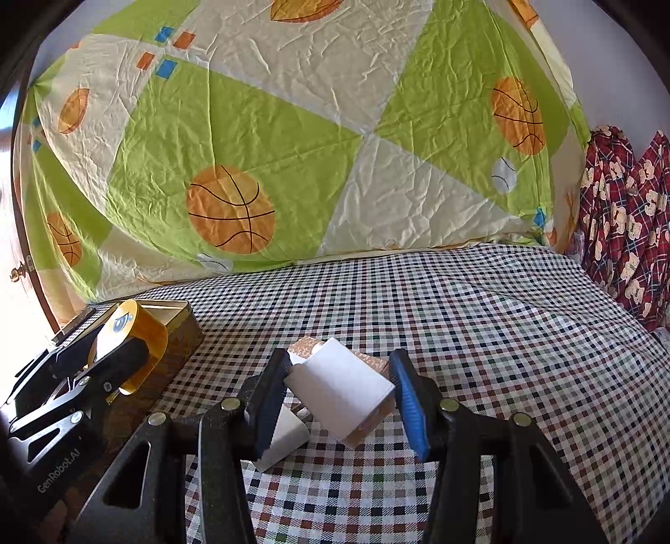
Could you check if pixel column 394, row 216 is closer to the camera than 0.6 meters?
yep
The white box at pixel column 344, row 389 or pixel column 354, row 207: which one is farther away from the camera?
pixel column 354, row 207
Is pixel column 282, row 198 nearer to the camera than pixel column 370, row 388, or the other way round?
pixel column 370, row 388
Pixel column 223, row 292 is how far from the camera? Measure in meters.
approximately 0.403 meters
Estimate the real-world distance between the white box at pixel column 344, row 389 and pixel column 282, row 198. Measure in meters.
approximately 0.343 meters
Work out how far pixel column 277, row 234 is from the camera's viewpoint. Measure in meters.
approximately 0.400 meters
